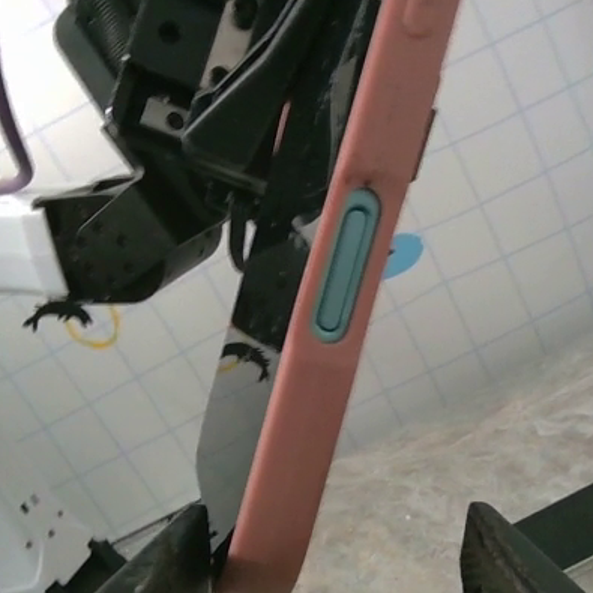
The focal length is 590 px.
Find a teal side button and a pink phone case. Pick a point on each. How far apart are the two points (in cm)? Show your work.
Teal side button: at (337, 301), depth ≈ 8.1 cm
Pink phone case: at (383, 143), depth ≈ 8.0 cm
Difference across the image ≈ 2.2 cm
Depth difference = 8.1 − 8.0 = 0.1 cm
Distance = √(difference across the image² + depth difference²) = √(2.2² + 0.1²) = 2.2 cm
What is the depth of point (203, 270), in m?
0.741
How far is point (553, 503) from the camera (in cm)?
50.0
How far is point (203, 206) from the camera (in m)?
0.283
